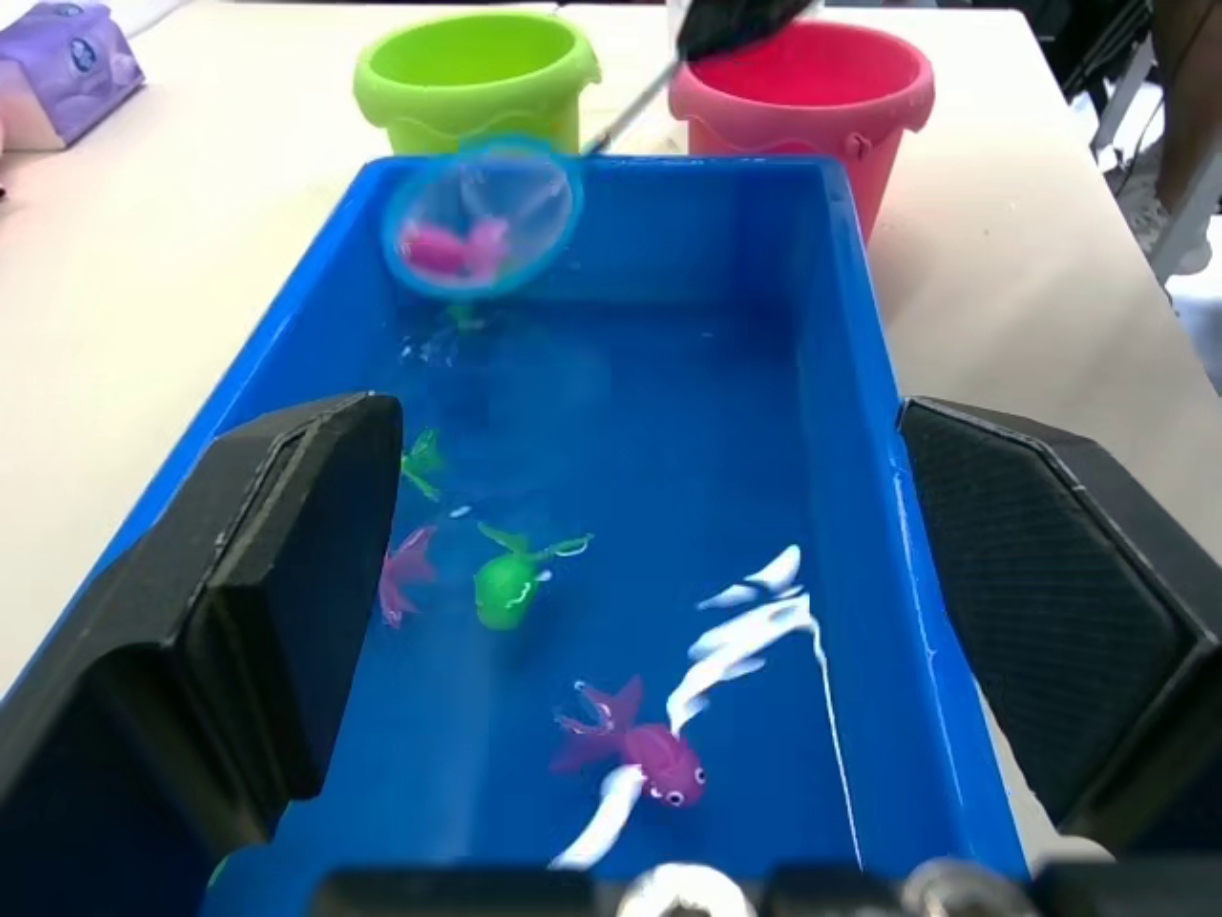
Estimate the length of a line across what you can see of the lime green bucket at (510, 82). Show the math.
Physical size ≈ 10.7 cm
Opposite edges: (354, 84), (596, 81)
Apparent size = √((596 − 354)² + (84 − 81)²) = 242 px
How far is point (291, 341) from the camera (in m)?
0.23
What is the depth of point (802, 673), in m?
0.20
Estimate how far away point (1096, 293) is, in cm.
34.6
